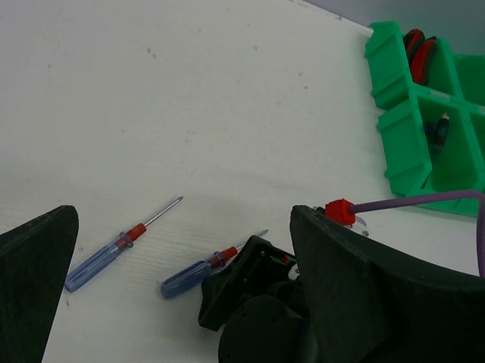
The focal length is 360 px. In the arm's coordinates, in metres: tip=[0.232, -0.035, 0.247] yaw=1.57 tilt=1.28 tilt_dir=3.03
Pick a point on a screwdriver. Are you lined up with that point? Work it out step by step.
Screwdriver: pixel (98, 261)
Spot straight below the gripper: (109, 274)
Error right in the image ≈ -0.014 m
Error up in the image ≈ 0.012 m
Image right, in the arm's axes = (cos(yaw), sin(yaw)) = (cos(1.57), sin(1.57)) = (0.001, 1.000)
Image up, in the arm's axes = (-sin(yaw), cos(yaw)) = (-1.000, 0.001)
Move = error right × image right + error up × image up = -0.014 × (0.001, 1.000) + 0.012 × (-1.000, 0.001) = (-0.012, -0.014) m
Target = tip + move = (0.232, -0.035) + (-0.012, -0.014) = (0.220, -0.049) m
Distance to move = √((-0.012)² + (-0.014)²) = 0.018 m
Lined up (within 0.02 m)? 0.018 < 0.02, so yes
